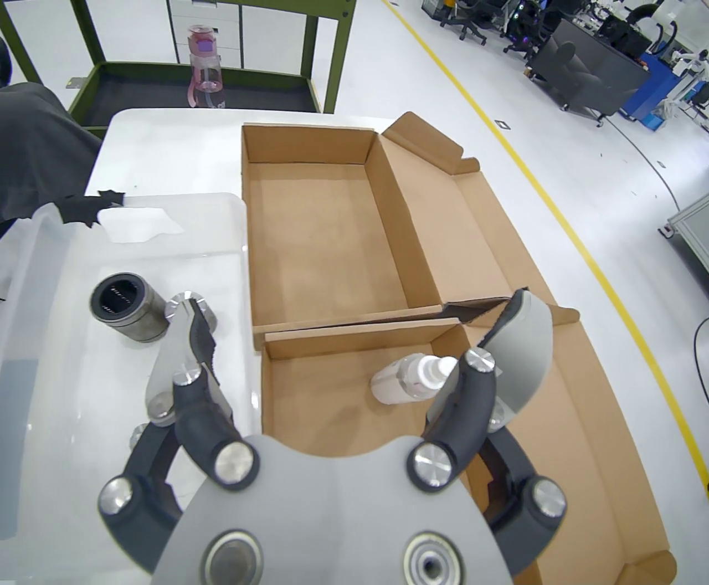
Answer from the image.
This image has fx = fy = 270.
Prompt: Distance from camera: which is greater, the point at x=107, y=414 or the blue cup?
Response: not visible

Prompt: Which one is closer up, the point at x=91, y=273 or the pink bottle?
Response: point at x=91, y=273

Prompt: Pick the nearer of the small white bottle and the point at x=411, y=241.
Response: small white bottle

